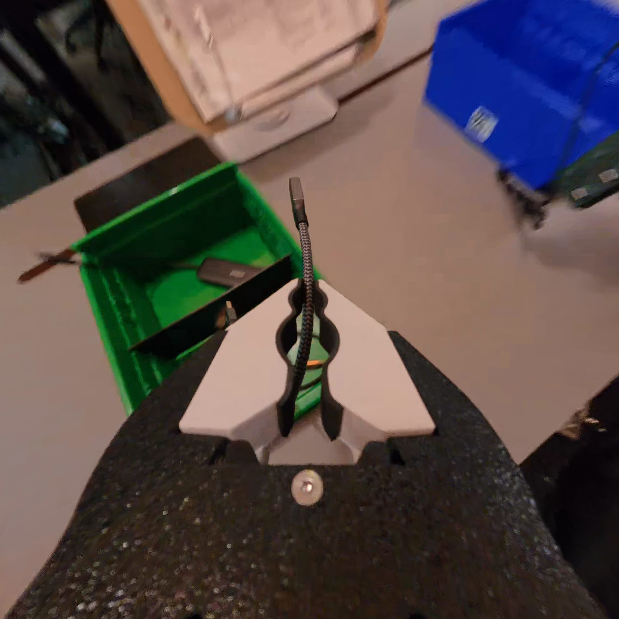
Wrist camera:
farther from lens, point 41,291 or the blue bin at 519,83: point 41,291
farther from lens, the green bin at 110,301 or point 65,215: point 65,215
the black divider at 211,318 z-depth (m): 0.311
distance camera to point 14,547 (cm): 28.4
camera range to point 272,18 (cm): 32.0
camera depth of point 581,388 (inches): 11.9
